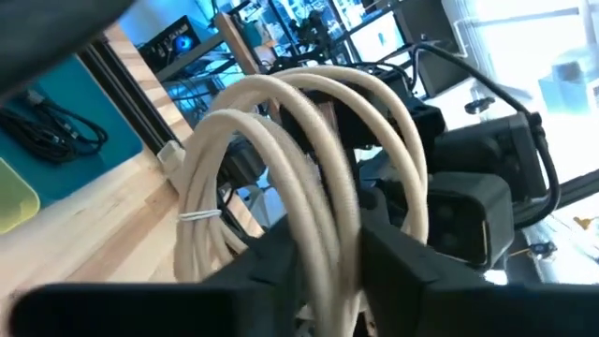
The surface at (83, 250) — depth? Around 37.6 cm
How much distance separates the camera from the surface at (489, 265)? Around 16.6 cm
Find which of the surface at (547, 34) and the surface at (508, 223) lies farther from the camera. The surface at (547, 34)
